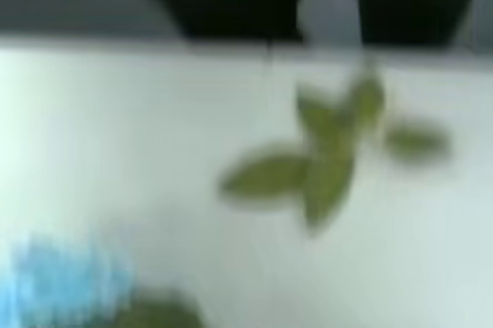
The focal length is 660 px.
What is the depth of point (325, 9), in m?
1.33
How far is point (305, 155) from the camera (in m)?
0.48
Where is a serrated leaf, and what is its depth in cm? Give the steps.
Location: (404, 140)
Edge pixels: (384, 142), (450, 142)
Size in the image = 450 - 384 = 66 px
Actual size: about 4.3 cm
Distance = focal length * actual size / size in the image = 660 * 4.3 / 66 = 43.0 cm
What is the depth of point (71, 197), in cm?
55.6
